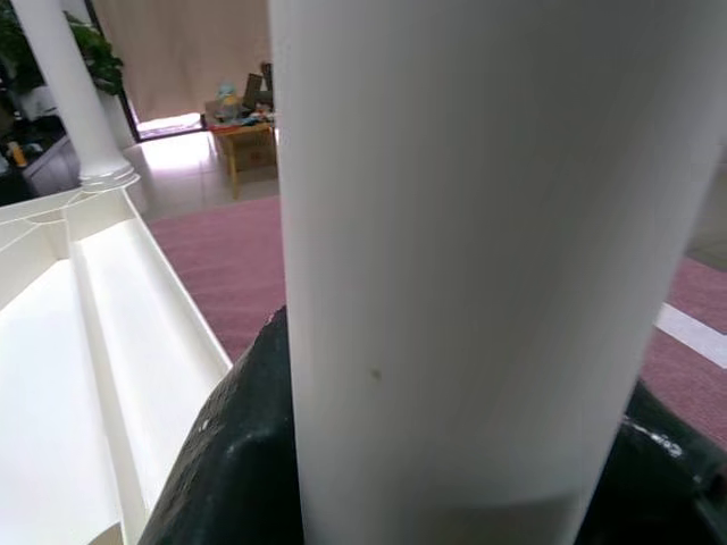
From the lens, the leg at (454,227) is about 5.0 centimetres away.
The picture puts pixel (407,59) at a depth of 4.6 centimetres.
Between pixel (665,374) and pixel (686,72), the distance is 29.1 centimetres.
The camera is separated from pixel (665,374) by 27.8 centimetres.
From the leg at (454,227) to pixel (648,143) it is 2.1 centimetres.
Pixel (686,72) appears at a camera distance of 4.4 centimetres.
